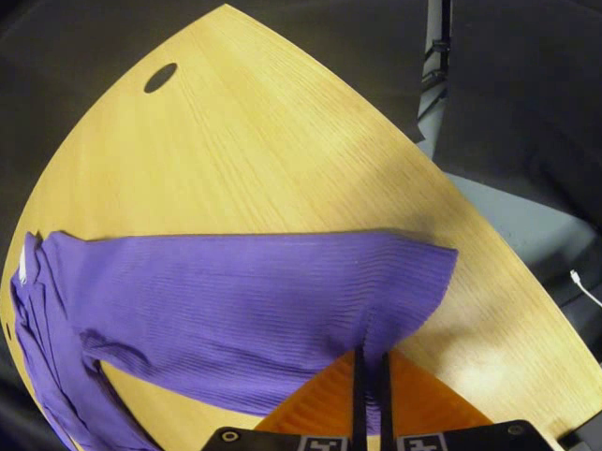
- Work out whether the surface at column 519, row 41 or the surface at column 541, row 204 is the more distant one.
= surface at column 541, row 204
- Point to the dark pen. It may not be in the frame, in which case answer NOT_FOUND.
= NOT_FOUND
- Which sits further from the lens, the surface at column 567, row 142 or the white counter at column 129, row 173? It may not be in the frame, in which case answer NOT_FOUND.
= NOT_FOUND
